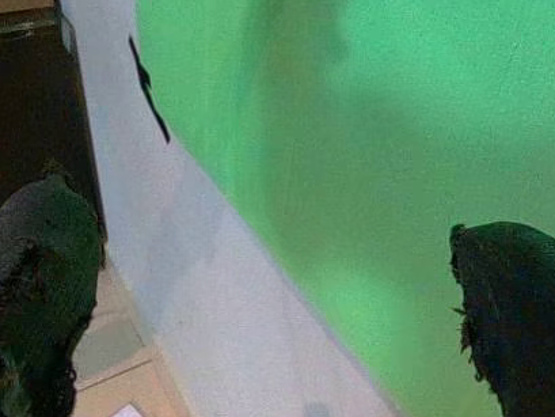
Q: Between pixel (506, 170) and pixel (362, 205), how far is it in centimeters? Format: JSON
A: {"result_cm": 9.4}
Q: Work out how far pixel (456, 266) is from pixel (316, 125). Give it in centimeters. Format: JSON
A: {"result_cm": 20.9}
Q: Is pixel (316, 125) set back farther from the camera than pixel (506, 170)? Format: JSON
A: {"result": true}
Q: I want the one farther from the camera, pixel (139, 294) or pixel (456, 266). Format: JSON
A: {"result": "pixel (139, 294)"}
Q: Pixel (304, 150) to pixel (296, 110), how far in centimeters? Format: JSON
A: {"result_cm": 2.4}
Q: depth of pixel (304, 150)
Give it in centimeters. Format: JSON
A: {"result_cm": 32.4}
